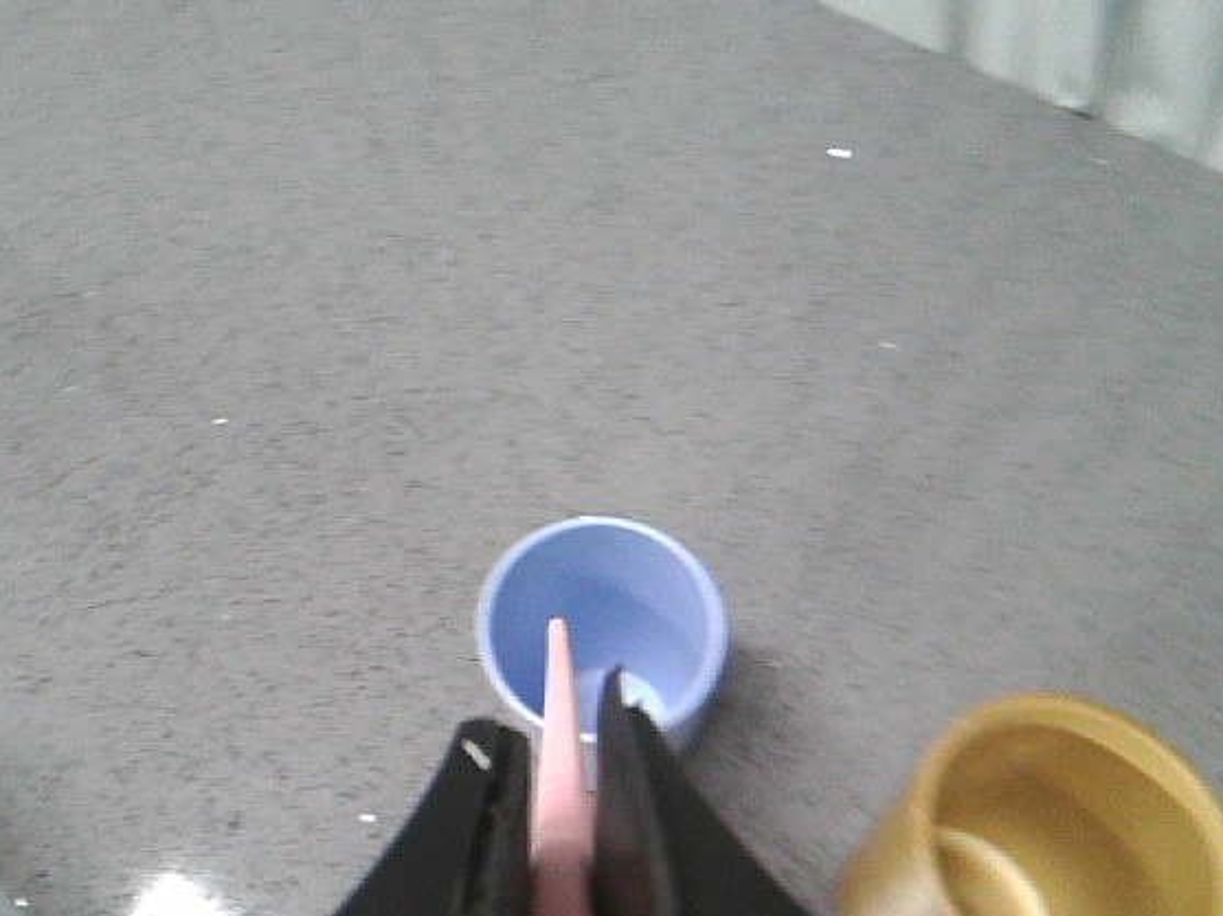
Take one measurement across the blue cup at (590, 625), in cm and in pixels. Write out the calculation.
Real span: about 8.1 cm
Endpoints: (479, 598), (722, 659)
Apparent span = sqrt((722 - 479)^2 + (659 - 598)^2) = 251 px
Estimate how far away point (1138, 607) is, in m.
0.451
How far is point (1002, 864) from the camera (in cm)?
38.9
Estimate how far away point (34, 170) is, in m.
0.633
